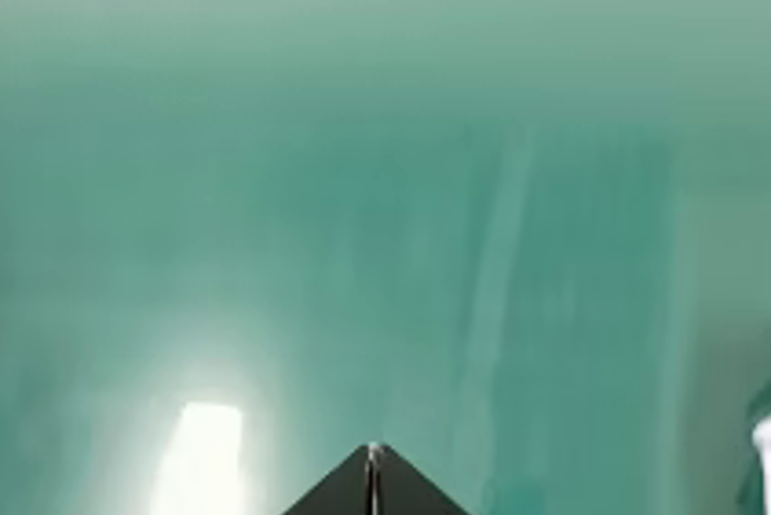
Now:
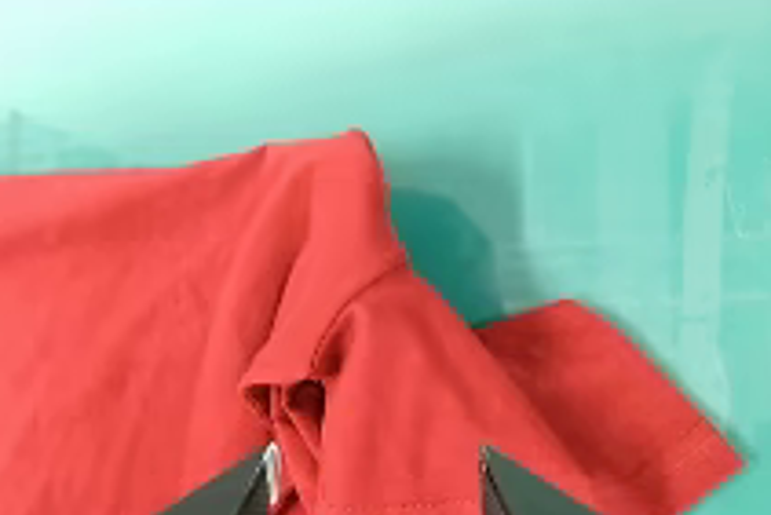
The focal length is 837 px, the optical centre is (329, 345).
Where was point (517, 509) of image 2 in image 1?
on the gripper
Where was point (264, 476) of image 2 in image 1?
on the gripper
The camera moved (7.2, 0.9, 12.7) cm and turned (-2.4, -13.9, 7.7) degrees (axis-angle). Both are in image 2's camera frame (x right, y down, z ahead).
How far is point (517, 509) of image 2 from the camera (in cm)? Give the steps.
In image 1: it moves with the camera, so can't triangulate
Estimated depth ≈ 13.8 cm
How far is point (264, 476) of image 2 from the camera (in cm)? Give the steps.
In image 1: it moves with the camera, so can't triangulate
Estimated depth ≈ 15.5 cm
